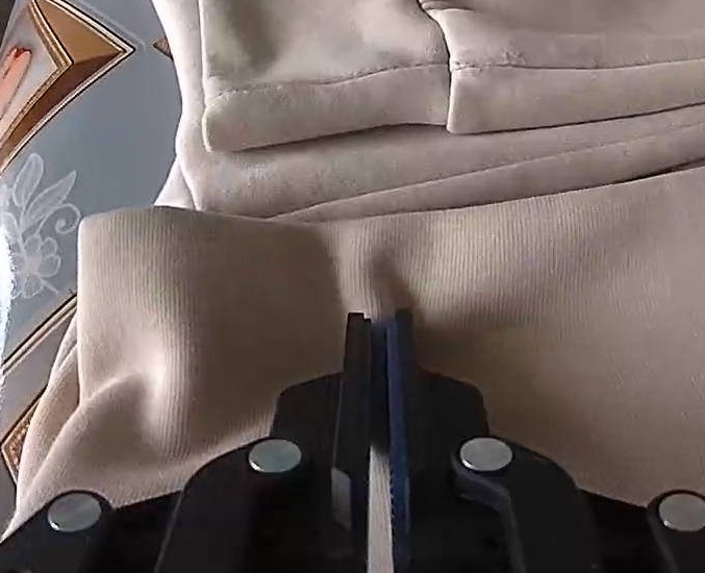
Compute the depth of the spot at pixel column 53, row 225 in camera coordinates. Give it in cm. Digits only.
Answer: 18.3
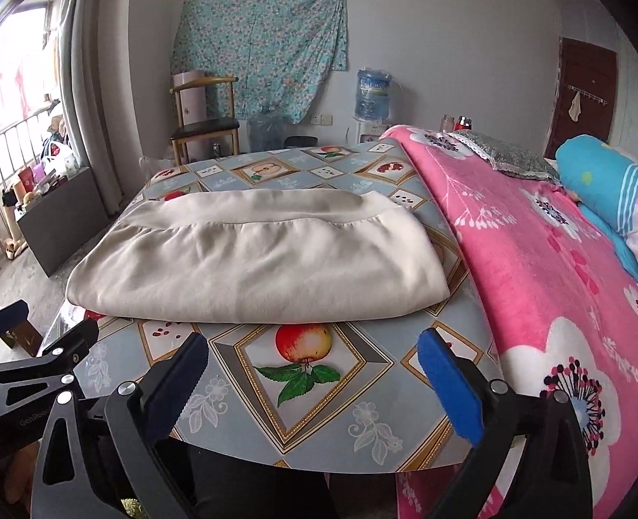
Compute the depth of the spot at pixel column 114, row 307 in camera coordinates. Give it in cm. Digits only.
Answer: 23.4
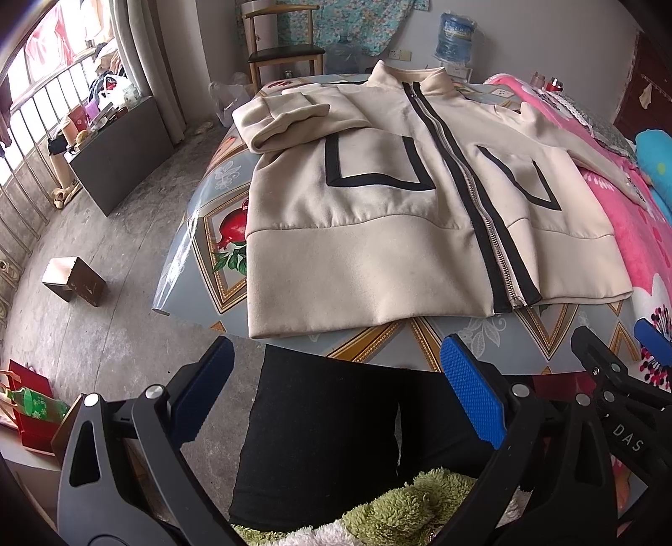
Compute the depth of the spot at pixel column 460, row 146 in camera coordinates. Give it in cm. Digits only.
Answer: 32.7
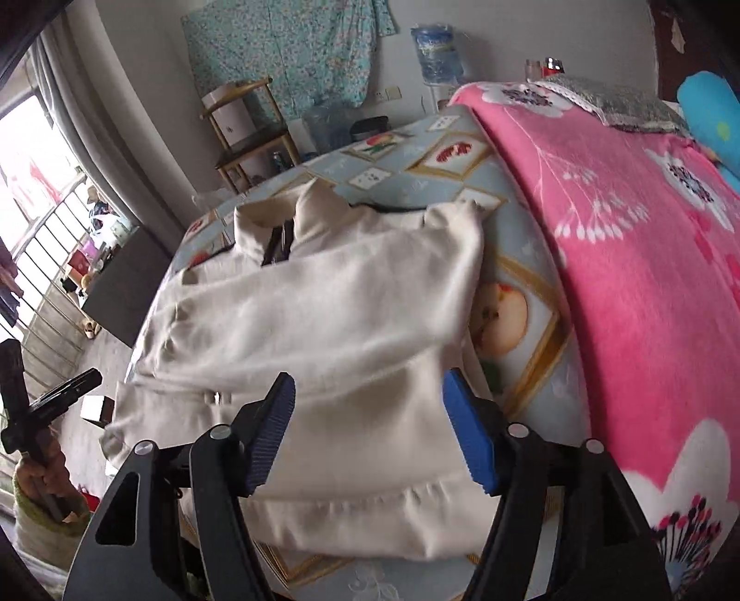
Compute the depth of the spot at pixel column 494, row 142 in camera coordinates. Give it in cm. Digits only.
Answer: 39.8
